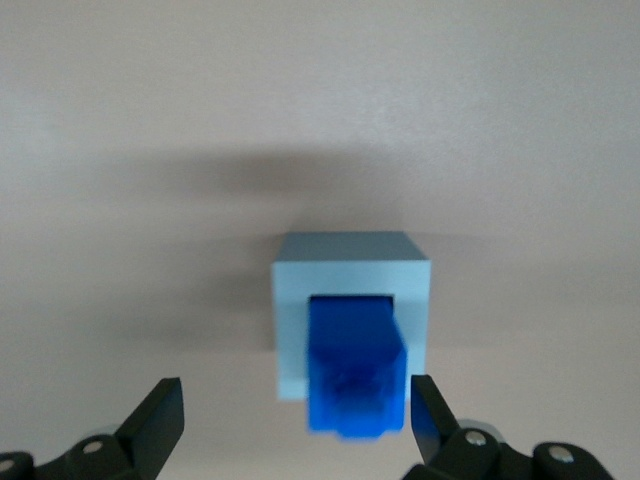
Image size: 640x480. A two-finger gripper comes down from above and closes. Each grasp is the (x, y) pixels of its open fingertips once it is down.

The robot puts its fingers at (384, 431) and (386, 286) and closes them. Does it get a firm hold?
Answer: Yes

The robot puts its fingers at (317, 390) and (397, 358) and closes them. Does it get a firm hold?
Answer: No

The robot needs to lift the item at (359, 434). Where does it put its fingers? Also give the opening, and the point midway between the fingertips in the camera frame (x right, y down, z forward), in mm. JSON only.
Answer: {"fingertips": [[268, 380], [434, 367]], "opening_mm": 85, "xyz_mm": [14, 68, 195]}

